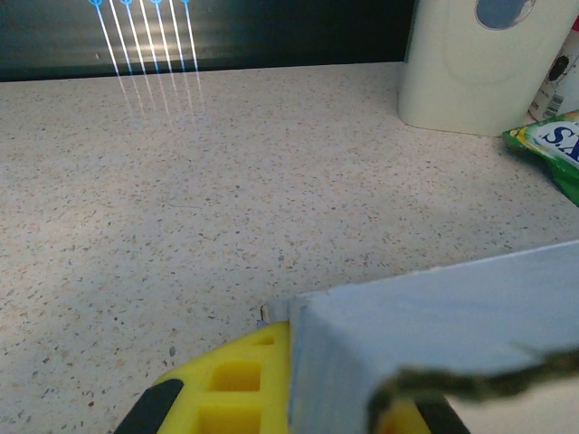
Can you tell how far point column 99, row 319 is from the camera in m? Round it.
0.20

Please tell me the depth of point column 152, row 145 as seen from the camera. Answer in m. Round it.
0.34

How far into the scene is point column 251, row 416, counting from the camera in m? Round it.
0.06

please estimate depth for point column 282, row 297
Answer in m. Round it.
0.21

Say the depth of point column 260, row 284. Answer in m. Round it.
0.22

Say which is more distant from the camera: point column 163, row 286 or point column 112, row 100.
point column 112, row 100

